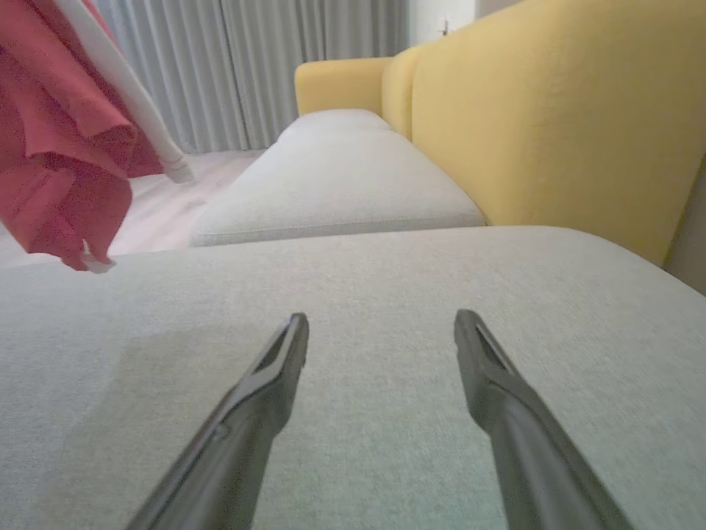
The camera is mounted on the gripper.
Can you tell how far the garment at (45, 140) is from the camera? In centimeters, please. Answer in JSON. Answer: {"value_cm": 20.4}
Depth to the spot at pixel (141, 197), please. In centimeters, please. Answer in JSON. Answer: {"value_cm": 229.6}
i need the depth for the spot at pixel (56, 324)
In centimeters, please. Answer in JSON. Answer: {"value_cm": 31.4}
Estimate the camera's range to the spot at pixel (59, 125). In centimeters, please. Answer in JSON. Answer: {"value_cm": 21.3}
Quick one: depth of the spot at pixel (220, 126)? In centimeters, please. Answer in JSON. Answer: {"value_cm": 366.6}
